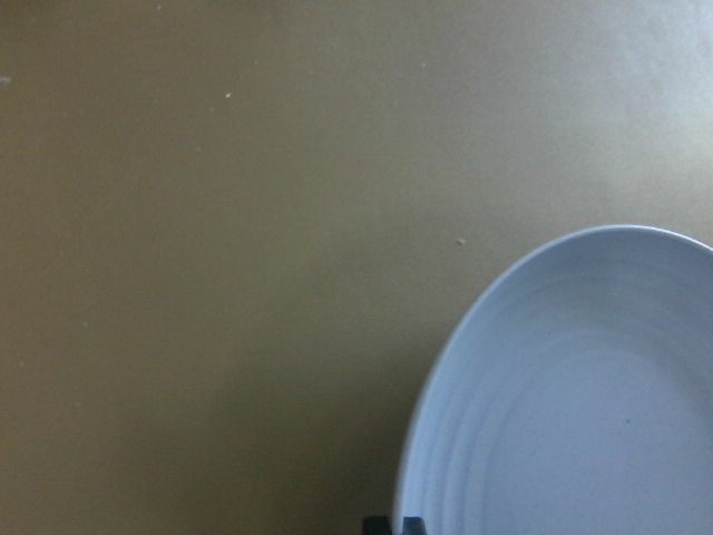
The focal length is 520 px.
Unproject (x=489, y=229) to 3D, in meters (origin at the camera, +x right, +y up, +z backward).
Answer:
(0.076, 0.024, -0.297)

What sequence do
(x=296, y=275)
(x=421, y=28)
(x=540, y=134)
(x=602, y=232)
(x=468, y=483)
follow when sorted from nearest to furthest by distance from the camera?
(x=468, y=483) → (x=602, y=232) → (x=296, y=275) → (x=421, y=28) → (x=540, y=134)

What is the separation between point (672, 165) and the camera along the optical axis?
377mm

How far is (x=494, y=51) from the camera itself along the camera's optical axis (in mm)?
316

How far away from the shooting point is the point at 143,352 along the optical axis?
0.208 meters

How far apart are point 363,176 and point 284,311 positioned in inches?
3.20

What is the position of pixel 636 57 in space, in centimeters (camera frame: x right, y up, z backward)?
(20.5, 15.6, -37.9)

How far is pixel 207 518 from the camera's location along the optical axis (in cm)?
21.0

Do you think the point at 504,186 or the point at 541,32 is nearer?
the point at 504,186

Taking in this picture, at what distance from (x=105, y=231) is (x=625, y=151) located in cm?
32.8

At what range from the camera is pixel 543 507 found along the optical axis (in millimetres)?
199

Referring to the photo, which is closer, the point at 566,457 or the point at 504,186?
the point at 566,457

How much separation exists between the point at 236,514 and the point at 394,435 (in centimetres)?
8.1

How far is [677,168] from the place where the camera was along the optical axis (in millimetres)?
379

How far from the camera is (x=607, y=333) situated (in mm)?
223

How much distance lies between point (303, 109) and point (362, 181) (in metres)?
0.045

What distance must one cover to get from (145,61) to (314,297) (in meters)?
0.127

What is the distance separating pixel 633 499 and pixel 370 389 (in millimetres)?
119

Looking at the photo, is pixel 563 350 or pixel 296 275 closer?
pixel 563 350

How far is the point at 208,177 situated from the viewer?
0.230 meters

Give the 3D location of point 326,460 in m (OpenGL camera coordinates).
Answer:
(-0.014, -0.086, -0.235)

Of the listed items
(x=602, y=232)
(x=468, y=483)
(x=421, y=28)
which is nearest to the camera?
(x=468, y=483)

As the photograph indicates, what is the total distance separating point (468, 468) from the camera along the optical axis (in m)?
0.190
